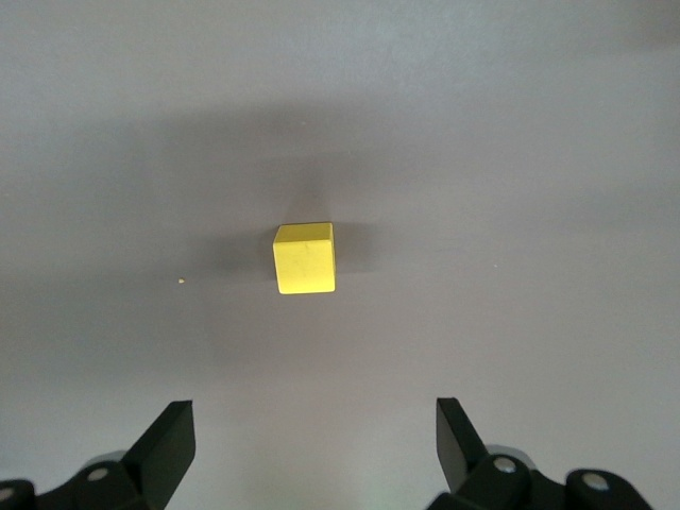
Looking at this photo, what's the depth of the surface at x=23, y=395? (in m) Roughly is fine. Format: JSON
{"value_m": 0.47}

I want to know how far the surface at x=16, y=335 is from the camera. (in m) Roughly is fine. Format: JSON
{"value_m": 0.44}

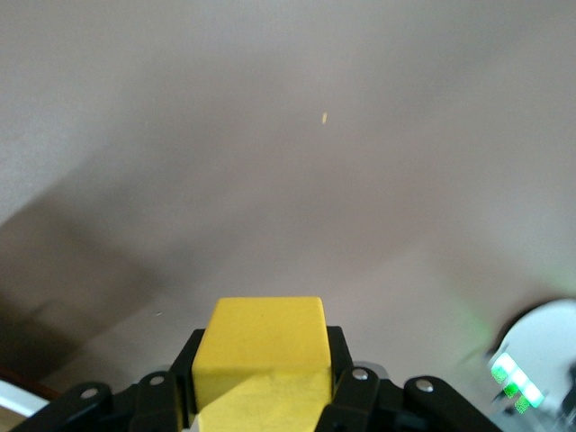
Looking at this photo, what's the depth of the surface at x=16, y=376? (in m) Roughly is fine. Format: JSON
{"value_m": 0.46}

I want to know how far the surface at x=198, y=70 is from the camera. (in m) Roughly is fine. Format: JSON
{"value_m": 0.31}

